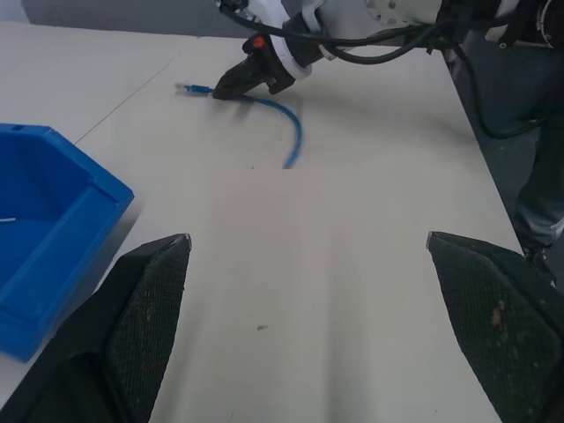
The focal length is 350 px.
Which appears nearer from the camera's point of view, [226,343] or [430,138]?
[226,343]

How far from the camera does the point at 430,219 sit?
25.7 centimetres

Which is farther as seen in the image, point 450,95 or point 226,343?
point 450,95

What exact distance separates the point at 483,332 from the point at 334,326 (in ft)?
0.419

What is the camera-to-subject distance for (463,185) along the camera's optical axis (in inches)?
11.39

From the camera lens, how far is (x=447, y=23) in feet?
0.853

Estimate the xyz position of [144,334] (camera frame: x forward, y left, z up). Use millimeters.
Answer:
(69, 27, -24)

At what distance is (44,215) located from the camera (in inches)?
9.51

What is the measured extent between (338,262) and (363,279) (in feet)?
0.064

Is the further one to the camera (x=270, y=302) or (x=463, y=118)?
(x=463, y=118)

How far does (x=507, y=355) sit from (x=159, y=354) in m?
0.072

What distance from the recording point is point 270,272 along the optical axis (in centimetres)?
22.1

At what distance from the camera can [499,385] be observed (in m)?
0.070

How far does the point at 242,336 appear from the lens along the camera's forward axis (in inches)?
7.47

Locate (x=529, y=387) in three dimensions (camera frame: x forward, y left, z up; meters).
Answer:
(0.062, -0.045, -0.032)

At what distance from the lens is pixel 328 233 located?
0.808 ft
